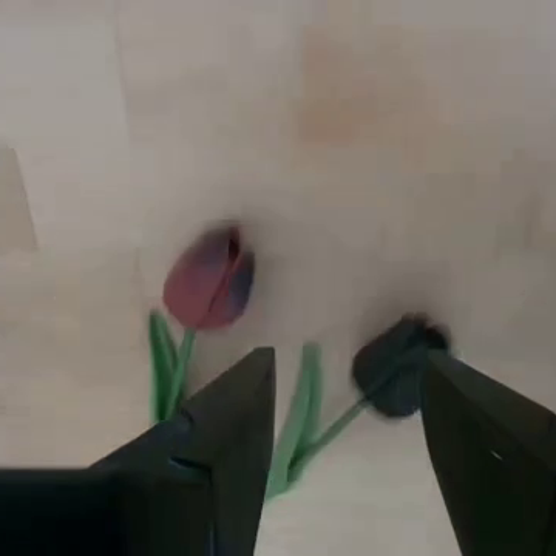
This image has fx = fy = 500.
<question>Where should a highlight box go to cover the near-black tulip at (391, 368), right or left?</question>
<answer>Right</answer>
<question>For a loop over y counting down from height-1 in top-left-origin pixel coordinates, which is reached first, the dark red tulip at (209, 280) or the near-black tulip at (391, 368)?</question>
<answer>The near-black tulip</answer>
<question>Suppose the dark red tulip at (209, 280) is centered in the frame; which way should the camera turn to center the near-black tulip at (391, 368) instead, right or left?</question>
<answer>Right</answer>
